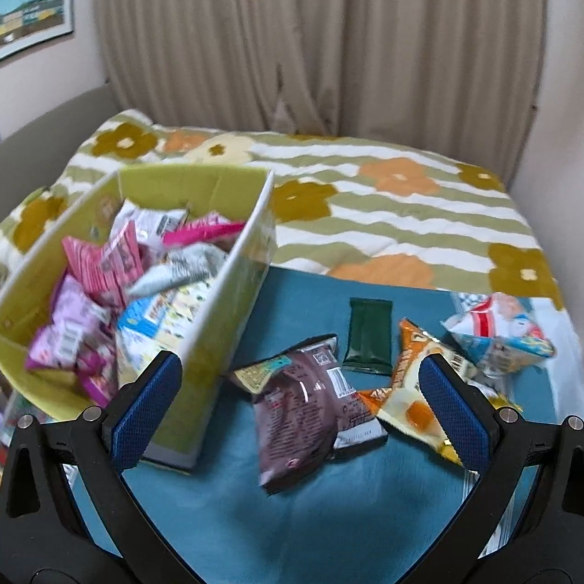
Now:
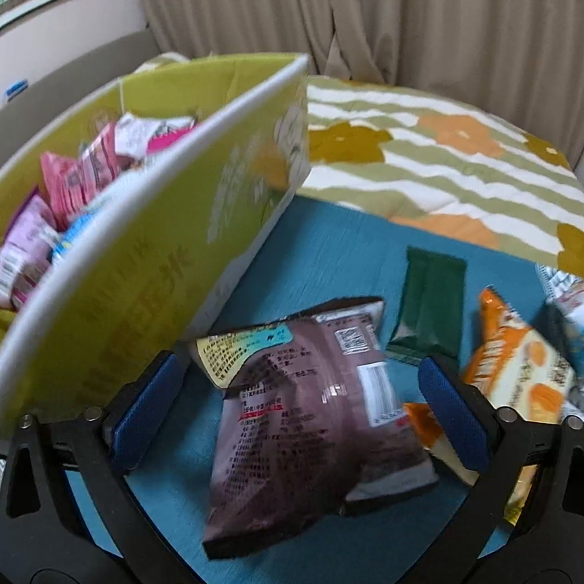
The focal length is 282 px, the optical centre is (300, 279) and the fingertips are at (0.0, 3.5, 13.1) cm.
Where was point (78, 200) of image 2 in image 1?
[111, 281]
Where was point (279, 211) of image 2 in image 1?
[261, 282]
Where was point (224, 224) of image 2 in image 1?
[239, 303]
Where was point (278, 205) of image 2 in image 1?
[261, 279]
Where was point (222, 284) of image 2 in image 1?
[236, 337]
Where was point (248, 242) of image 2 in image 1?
[247, 309]
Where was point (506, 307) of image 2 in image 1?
[417, 329]
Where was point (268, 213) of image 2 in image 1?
[257, 287]
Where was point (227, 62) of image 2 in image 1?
[212, 167]
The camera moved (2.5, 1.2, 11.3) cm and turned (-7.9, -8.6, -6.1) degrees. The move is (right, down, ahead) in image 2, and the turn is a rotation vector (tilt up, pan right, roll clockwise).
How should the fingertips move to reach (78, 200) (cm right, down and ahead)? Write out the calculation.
Match in image 1: (111, 281)
Lens distortion: too large to triangulate
Depth ≈ 17.7 cm
Right of the camera ≈ -18.8 cm
Down from the camera ≈ -6.7 cm
Offset = (right, down, depth) - fingertips = (-18.8, -6.7, 17.7) - (0.0, 3.5, 13.1) = (-18.8, -10.2, 4.6) cm
Is that point where the fingertips would close? no
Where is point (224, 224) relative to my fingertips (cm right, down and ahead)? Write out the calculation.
Match in image 1: (239, 303)
Lens distortion: small
Corrected for the turn = (239, 303) rotated by (7.9, 8.6, 6.1) degrees = (282, 260)
Shift in x = 282 - 224 = 58 px
Pixels from centre = 282 - 300 = -18 px
Depth = (focal length * move right - pixels from centre * move ahead) / shift = (282 * 2.5 - (-18) * 11.3) / 58 = (705 - (-203.4)) / 58 = 908.4 / 58 = 15.7 cm
Right of the camera ≈ -4.4 cm
Down from the camera ≈ -3.2 cm
Offset = (right, down, depth) - fingertips = (-4.4, -3.2, 15.7) - (0.0, 3.5, 13.1) = (-4.4, -6.7, 2.6) cm
Is that point where the fingertips would close? no
